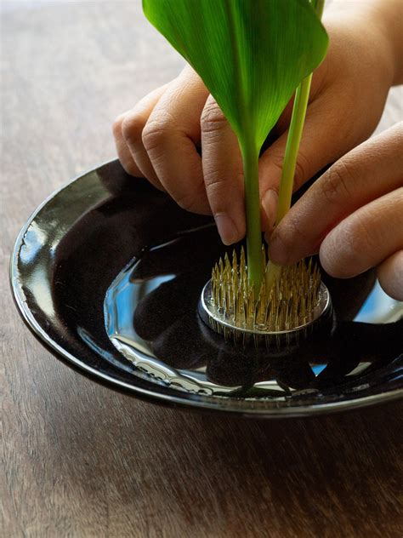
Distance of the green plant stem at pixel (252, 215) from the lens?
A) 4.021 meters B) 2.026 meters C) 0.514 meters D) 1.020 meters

C)

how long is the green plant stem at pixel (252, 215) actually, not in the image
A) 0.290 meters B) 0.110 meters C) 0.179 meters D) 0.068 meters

D)

